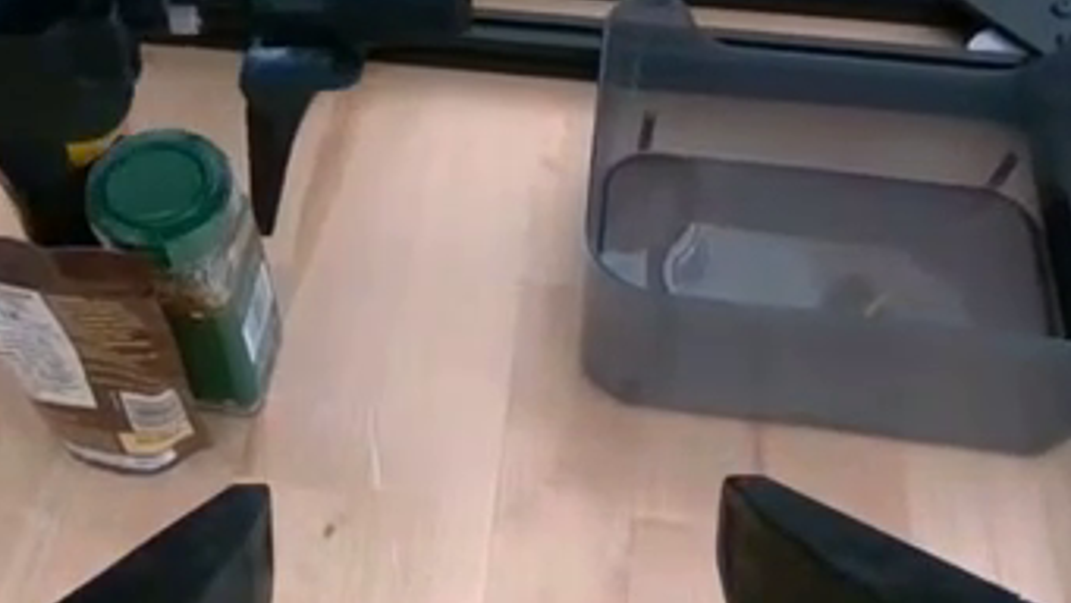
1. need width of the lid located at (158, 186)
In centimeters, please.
4.2 cm.
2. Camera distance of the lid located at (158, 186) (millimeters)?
299 mm.
